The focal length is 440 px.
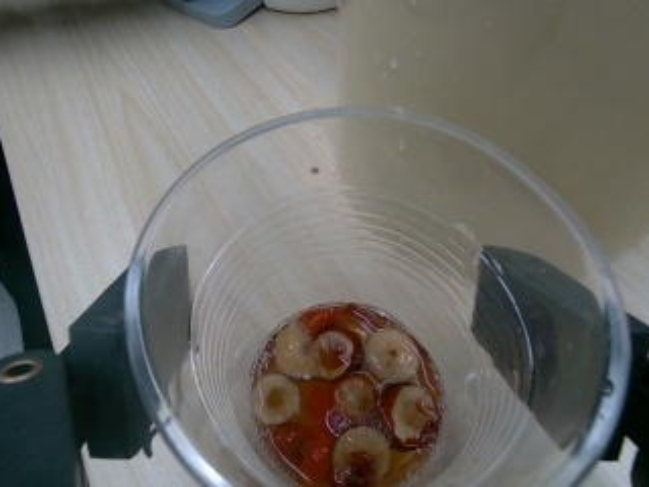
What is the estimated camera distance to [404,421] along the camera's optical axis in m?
0.095

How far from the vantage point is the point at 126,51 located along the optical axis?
0.861 ft

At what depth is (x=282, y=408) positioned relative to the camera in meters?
0.097

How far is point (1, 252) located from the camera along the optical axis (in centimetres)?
26.5

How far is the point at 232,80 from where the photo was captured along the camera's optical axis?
0.801 feet

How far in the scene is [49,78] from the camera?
0.817 feet

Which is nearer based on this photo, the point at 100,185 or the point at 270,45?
the point at 100,185

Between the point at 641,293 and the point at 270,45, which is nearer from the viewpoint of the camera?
the point at 641,293

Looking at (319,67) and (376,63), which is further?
(319,67)

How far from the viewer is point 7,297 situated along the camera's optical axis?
0.741 ft

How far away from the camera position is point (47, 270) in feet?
0.577

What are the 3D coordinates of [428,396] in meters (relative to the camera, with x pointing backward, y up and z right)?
(-0.098, -0.034, 0.023)

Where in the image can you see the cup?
(372, 299)

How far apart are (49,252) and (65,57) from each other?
0.487ft

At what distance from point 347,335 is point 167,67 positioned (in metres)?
0.213

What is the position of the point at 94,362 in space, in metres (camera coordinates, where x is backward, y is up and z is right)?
(-0.066, -0.019, -0.036)

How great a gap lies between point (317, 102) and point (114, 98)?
0.373ft

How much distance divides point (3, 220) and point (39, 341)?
102 mm
